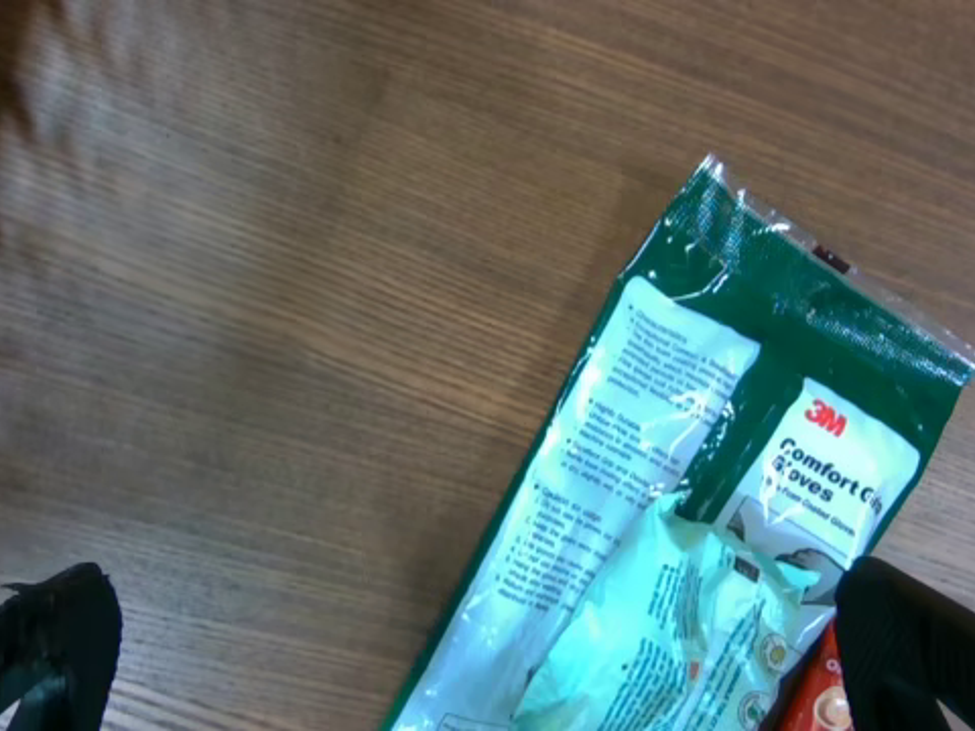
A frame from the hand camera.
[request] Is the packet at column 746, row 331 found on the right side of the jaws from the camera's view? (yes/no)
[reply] yes
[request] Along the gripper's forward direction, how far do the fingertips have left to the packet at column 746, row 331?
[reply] 140mm
